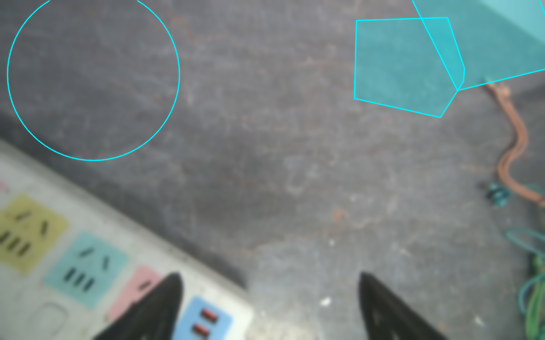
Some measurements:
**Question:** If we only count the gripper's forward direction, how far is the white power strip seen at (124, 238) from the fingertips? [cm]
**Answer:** 3.9 cm

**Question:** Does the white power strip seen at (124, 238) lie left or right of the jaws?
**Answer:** Left

